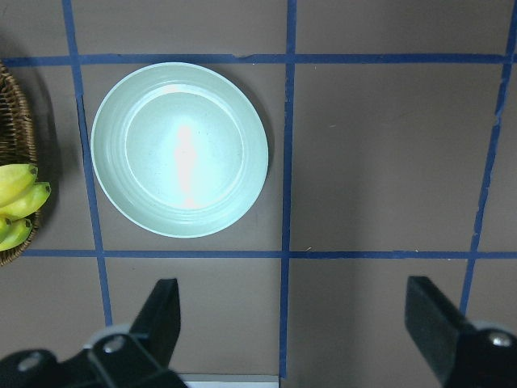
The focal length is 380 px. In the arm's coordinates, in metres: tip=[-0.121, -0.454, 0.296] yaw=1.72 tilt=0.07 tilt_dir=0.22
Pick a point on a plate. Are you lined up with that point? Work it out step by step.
Plate: at (178, 141)
Going straight down, the gripper lands at: (278, 156)
Gap right in the picture ≈ -0.115 m
Gap up in the picture ≈ 0.021 m
Picture right, in the arm's axes = (cos(yaw), sin(yaw)) = (cos(1.72), sin(1.72)) = (-0.149, 0.989)
Picture up, in the arm's axes = (-sin(yaw), cos(yaw)) = (-0.989, -0.149)
Move = gap right × picture right + gap up × picture up = -0.115 × (-0.149, 0.989) + 0.021 × (-0.989, -0.149) = (-0.004, -0.117) m
Target = tip + move = (-0.121, -0.454) + (-0.004, -0.117) = (-0.125, -0.571) m
Distance to move = √((-0.004)² + (-0.117)²) = 0.117 m
Lined up (within 0.02 m)? 0.117 ≥ 0.02, so no
